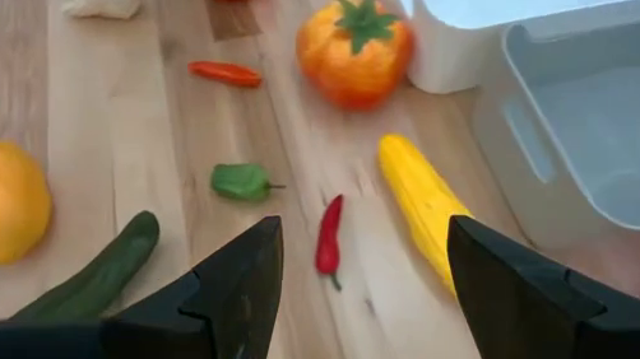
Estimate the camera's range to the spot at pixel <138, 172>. about 292 millimetres
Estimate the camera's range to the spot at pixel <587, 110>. about 316 millimetres
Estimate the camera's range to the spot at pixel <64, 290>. about 232 millimetres
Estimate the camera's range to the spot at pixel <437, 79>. about 303 millimetres
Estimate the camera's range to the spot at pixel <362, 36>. about 266 millimetres
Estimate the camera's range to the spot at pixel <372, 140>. about 305 millimetres
